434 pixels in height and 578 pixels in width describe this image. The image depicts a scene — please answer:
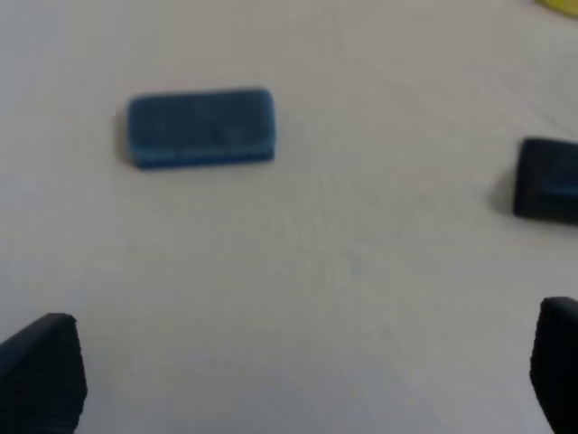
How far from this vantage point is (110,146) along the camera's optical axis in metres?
0.44

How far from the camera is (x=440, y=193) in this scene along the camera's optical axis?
42.7cm

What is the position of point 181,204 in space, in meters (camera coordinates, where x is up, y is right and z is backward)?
(0.010, -0.084, -0.417)

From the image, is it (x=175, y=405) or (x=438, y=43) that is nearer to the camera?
(x=175, y=405)

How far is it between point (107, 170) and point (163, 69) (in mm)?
105

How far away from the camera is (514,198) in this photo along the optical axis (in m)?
0.42

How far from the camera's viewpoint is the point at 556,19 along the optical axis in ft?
1.67

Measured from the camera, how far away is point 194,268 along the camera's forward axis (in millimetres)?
396

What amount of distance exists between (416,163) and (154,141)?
20.4 centimetres

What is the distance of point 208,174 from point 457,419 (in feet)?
0.81

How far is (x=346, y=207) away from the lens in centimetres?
42.1

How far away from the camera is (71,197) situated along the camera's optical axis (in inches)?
16.37

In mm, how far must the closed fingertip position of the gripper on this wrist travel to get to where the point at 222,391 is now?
258

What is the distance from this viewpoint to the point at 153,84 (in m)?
0.46

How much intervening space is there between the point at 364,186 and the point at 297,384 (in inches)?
6.24

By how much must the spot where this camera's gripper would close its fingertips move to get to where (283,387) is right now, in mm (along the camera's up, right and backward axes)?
(-82, -9, -241)

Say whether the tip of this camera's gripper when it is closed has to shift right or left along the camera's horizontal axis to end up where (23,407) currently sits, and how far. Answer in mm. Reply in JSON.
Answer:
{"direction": "left", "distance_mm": 50}

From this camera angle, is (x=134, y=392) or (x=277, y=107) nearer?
(x=134, y=392)

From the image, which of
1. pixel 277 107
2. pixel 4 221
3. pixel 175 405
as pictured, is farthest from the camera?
pixel 277 107

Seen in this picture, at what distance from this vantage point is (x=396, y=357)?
0.37 meters

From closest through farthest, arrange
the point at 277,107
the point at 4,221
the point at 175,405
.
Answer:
the point at 175,405
the point at 4,221
the point at 277,107

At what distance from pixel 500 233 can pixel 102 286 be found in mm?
292

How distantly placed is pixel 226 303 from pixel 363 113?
195mm

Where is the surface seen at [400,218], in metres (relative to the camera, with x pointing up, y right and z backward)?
(0.000, 0.082, -0.417)

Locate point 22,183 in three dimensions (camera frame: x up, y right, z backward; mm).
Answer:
(26, -203, -419)

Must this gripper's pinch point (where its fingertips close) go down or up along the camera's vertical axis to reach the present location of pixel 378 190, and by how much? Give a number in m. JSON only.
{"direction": "up", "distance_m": 0.050}
